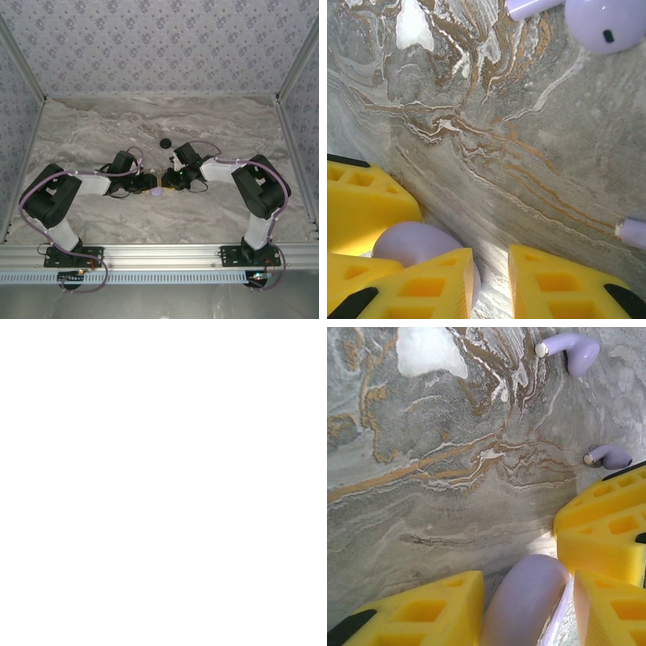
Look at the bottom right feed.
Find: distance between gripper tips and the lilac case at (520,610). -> 13 millimeters.
